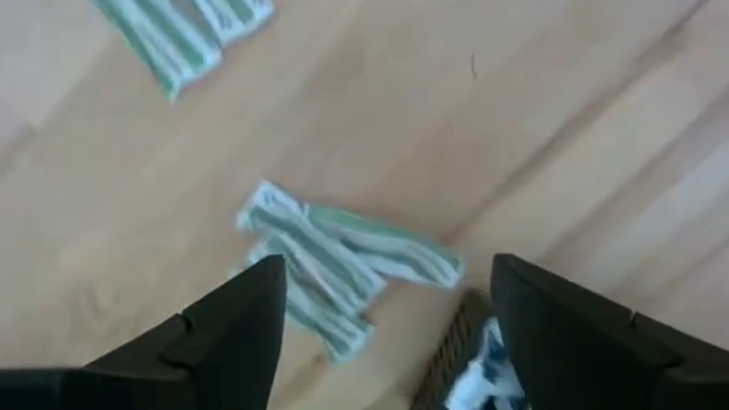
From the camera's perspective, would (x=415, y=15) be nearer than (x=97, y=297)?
Yes

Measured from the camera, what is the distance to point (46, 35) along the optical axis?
0.20m

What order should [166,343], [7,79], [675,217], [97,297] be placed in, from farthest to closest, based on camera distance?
[675,217], [97,297], [7,79], [166,343]

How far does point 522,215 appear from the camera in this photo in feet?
0.82

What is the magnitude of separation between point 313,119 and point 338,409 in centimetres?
16.9

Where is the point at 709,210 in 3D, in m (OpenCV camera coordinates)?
(0.191, 0.003, 0.263)

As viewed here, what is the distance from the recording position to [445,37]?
22.1cm

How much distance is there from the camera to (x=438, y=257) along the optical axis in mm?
244

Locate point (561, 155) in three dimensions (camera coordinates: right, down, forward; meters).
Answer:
(0.102, -0.026, 0.244)

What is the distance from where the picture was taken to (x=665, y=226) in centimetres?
26.2

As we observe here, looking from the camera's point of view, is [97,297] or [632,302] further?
[632,302]

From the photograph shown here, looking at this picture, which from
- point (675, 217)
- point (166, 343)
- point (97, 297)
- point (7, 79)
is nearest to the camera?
point (166, 343)

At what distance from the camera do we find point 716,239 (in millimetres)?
268

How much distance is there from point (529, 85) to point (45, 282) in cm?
26.9

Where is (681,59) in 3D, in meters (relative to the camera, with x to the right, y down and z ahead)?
(0.160, -0.074, 0.236)

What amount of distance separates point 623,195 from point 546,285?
7.79 inches

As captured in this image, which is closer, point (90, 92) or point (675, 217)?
point (90, 92)

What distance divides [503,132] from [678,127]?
94 mm

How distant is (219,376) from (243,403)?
1.4 centimetres

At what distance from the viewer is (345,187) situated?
237 millimetres

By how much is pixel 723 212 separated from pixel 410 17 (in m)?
0.21

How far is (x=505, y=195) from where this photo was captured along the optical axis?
0.25 meters

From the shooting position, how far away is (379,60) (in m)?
0.22
